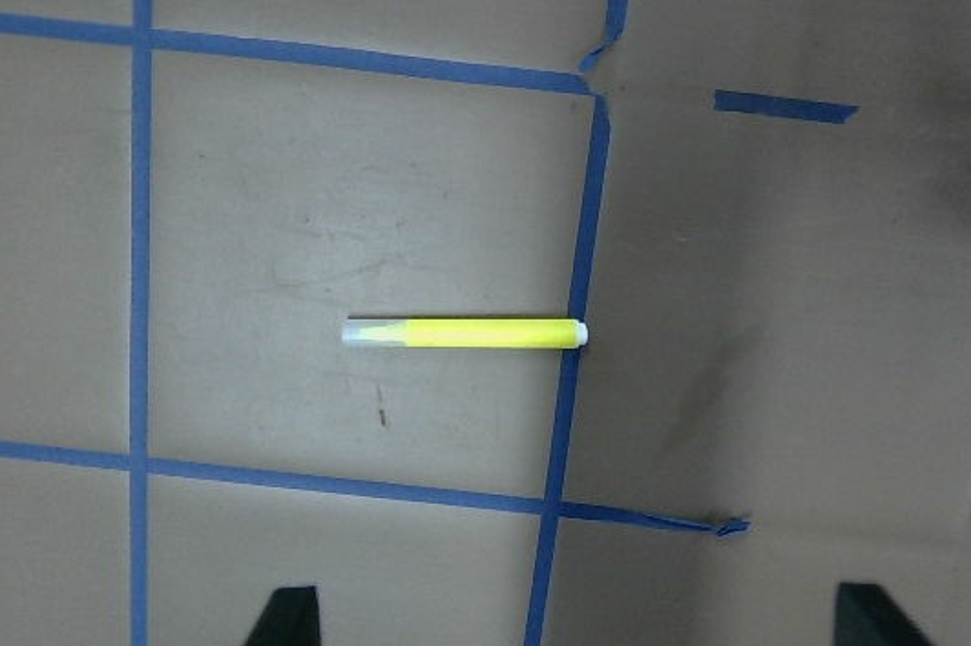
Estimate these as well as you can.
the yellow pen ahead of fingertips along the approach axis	30.2 centimetres.
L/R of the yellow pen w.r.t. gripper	Left.
